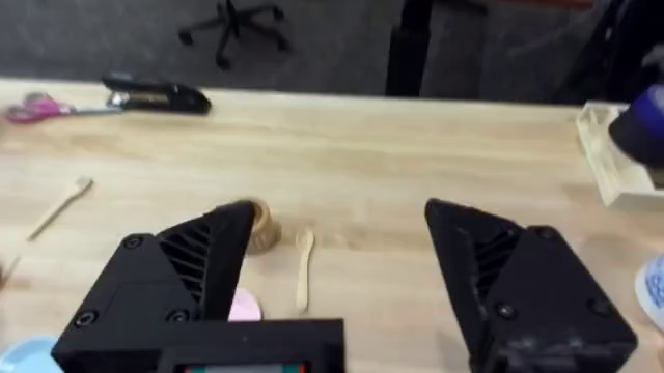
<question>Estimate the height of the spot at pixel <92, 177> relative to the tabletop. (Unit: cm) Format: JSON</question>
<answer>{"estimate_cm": 0.0}</answer>
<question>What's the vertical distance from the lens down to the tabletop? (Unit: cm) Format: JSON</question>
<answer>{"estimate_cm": 44.8}</answer>
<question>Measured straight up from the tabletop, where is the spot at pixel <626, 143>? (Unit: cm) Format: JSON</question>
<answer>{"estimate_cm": 6.0}</answer>
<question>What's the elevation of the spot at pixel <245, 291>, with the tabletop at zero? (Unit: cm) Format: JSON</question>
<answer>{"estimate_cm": 1.5}</answer>
